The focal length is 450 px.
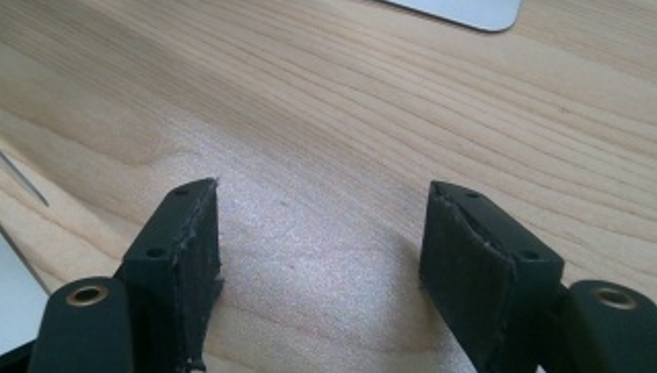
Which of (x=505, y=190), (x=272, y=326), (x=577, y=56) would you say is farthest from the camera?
(x=577, y=56)

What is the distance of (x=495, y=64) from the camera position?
151 mm

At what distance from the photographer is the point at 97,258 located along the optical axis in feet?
0.341

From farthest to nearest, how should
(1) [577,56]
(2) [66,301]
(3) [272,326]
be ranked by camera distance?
(1) [577,56] > (3) [272,326] > (2) [66,301]

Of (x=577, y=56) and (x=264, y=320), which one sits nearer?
(x=264, y=320)

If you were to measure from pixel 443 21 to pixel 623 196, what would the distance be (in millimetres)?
78

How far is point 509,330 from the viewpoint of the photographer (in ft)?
0.232

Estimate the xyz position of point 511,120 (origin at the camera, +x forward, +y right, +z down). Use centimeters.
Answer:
(13.9, 5.4, -1.9)

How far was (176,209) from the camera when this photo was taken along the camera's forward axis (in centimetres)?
8.0

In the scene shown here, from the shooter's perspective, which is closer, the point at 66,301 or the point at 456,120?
the point at 66,301

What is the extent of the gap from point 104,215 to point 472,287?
8.9cm

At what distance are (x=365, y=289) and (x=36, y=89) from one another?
0.114 metres

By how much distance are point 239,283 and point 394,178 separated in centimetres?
5.0

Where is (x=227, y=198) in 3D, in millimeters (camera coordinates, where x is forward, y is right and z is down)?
(116, -27, 3)

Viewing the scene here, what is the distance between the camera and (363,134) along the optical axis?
13.1 centimetres

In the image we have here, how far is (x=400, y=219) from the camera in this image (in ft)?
0.387

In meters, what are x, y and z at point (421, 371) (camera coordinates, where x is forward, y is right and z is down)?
(0.099, 0.020, 0.041)

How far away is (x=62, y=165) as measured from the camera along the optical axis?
116mm

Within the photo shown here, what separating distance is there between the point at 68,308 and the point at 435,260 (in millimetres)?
67

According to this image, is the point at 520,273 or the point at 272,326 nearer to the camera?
the point at 520,273

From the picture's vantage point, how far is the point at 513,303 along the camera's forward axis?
0.228 feet

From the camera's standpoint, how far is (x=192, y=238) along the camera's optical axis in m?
0.073

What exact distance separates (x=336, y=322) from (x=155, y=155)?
2.62 inches
